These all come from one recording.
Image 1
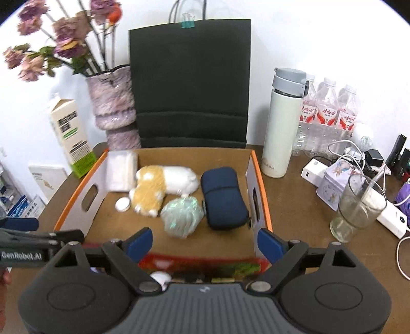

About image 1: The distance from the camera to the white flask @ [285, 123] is 32 cm.
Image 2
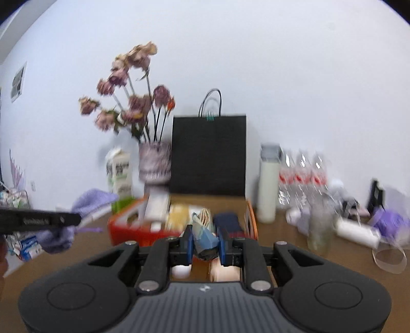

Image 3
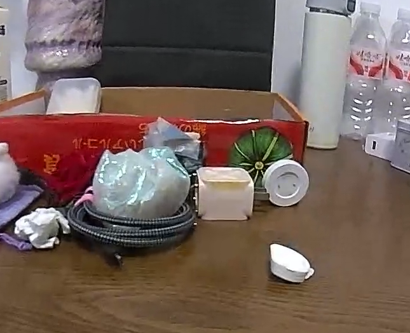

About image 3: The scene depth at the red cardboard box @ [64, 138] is 42 cm.
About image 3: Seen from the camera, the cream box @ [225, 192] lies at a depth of 36 cm.
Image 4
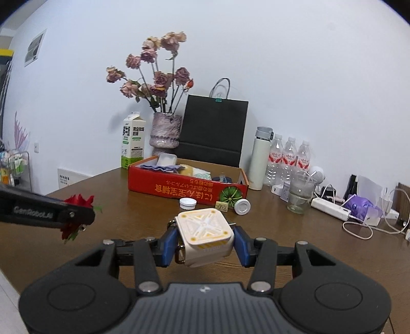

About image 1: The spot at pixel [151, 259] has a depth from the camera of 22 cm.
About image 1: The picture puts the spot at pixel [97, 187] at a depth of 35 cm.
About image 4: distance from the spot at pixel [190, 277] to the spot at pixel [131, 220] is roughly 18 cm
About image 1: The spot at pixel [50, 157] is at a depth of 71 cm.
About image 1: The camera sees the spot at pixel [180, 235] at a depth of 28 cm.
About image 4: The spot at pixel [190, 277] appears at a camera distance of 24 cm.
